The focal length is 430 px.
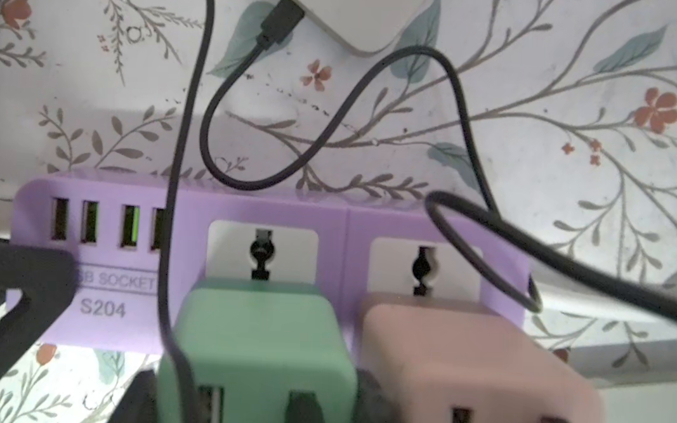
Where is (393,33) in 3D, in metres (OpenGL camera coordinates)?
(0.019, 0.061, -0.156)

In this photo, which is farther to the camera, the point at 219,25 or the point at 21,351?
the point at 219,25

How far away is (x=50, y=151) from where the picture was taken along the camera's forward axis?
0.142 m

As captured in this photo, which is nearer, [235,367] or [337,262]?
[235,367]

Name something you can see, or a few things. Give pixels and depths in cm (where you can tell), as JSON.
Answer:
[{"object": "pink charger", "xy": [460, 363], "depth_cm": 10.5}, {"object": "purple power strip", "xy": [112, 311], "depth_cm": 12.5}, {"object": "green charger", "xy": [256, 343]}]

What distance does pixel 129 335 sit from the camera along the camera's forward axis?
128 millimetres

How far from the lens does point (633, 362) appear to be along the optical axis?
193 millimetres

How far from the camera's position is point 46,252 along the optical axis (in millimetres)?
107

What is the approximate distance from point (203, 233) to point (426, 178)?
85mm

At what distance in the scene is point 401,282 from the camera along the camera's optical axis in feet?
0.483

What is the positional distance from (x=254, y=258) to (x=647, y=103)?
155 mm

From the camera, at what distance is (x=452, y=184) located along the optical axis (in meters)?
0.171

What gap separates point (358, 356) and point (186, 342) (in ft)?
0.198

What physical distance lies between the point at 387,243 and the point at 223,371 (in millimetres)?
71

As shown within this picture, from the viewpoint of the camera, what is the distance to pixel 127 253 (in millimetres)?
124

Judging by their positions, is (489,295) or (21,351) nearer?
(21,351)

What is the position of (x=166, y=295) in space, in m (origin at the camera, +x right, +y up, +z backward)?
(-0.052, -0.023, -0.123)

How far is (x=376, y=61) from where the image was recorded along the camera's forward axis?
0.524 feet
